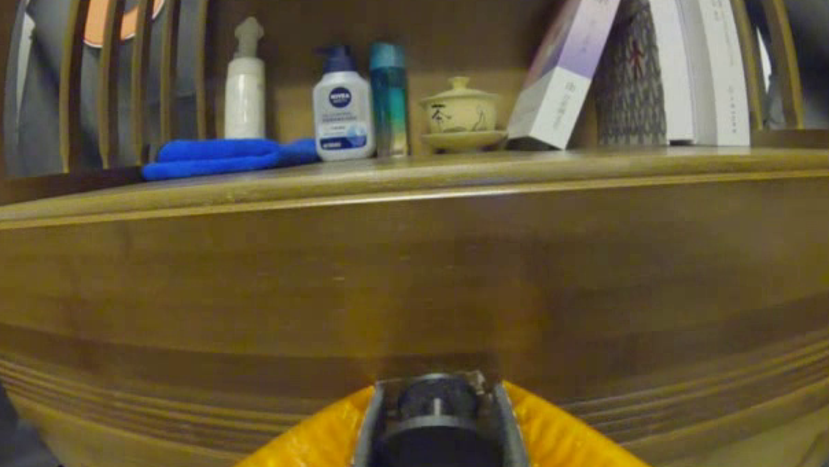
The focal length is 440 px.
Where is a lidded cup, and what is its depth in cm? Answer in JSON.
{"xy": [460, 110], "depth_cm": 40.4}
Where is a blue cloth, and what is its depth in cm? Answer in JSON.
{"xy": [218, 157], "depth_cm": 34.6}
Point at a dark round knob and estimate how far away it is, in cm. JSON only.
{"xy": [439, 437], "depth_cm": 10.1}
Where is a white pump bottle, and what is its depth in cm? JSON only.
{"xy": [244, 81], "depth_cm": 42.6}
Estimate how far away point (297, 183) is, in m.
0.140
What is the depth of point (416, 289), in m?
0.141
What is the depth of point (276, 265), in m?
0.138
